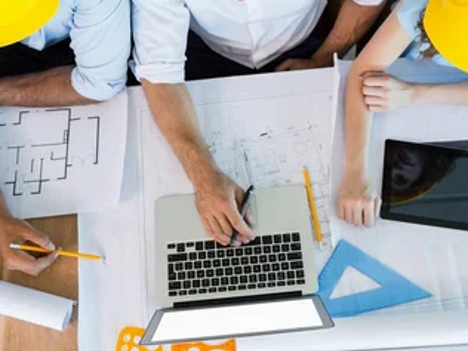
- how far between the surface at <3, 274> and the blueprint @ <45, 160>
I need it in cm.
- Around 23.7 cm.
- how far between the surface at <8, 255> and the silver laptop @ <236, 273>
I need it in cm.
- Around 43.1 cm.
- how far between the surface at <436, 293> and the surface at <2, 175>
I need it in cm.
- Around 88.6 cm.
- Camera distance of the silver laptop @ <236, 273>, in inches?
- Around 56.1 in.
